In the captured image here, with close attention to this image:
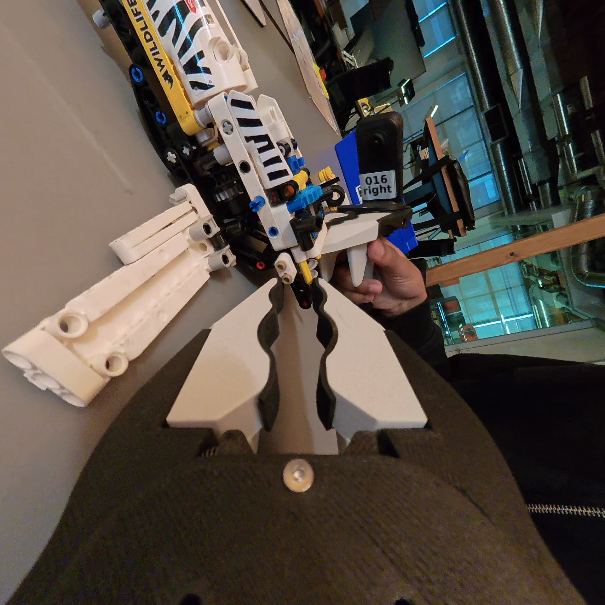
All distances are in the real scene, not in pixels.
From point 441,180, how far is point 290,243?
1.866 meters

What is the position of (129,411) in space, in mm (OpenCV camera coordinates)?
(-45, 28, 66)

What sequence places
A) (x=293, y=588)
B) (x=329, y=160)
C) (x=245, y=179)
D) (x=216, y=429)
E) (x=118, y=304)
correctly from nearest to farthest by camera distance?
(x=293, y=588) < (x=216, y=429) < (x=118, y=304) < (x=245, y=179) < (x=329, y=160)

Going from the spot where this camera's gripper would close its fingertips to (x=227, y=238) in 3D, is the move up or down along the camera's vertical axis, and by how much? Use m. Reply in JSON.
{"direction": "up", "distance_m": 0.021}

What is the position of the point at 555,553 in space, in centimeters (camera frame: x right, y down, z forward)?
(19.1, 19.0, 19.2)

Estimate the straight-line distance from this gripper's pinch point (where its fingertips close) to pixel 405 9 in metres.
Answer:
7.036

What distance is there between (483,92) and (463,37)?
104.0 centimetres

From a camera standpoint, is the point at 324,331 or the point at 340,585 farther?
the point at 324,331

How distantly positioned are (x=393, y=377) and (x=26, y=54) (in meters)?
0.168

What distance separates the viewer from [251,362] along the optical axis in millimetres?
80

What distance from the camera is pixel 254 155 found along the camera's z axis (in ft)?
0.378

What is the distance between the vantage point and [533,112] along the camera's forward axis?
12.849ft

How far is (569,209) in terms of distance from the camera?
327.4cm

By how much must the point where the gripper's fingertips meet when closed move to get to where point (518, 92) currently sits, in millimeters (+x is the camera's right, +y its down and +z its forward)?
(3310, -3194, 3731)

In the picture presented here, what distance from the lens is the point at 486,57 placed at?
4627mm

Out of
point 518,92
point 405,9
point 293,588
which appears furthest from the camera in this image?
point 405,9

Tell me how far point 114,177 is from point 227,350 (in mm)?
90

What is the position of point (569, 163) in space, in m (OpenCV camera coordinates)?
(3.509, -1.830, 3.339)

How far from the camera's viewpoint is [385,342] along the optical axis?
88 millimetres

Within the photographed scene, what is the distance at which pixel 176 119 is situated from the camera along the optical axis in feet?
0.398

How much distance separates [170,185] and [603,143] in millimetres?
5074

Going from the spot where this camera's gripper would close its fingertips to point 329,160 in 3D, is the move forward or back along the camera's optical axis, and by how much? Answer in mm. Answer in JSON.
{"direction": "forward", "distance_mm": 344}

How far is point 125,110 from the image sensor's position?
0.120 meters

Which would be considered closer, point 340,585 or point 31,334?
point 340,585

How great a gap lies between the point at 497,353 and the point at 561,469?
4.018 m

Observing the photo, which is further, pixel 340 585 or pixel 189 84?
pixel 189 84

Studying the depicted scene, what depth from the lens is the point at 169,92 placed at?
0.112 m
